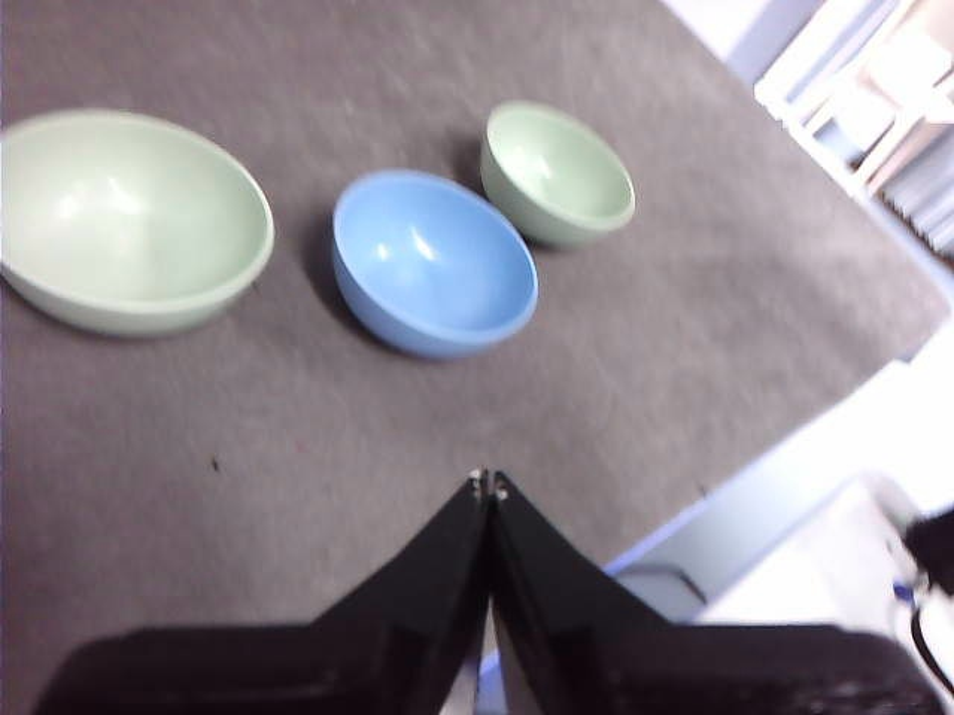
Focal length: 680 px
Operator: From the wrist camera, does the blue bowl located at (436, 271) show up left or right of the gripper?
Robot: left
Operator: Guess how far the blue bowl is from the lens. Roughly is fine.
Robot: around 48 cm
